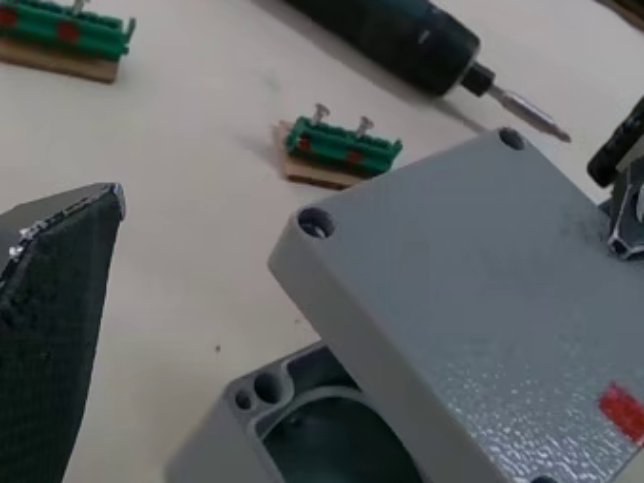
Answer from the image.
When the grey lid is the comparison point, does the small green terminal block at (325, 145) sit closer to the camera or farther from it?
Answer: Farther.
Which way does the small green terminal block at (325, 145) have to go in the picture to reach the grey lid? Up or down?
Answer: Down.
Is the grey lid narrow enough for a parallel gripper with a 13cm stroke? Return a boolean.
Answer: True
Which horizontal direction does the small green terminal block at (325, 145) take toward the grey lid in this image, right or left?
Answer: Right.
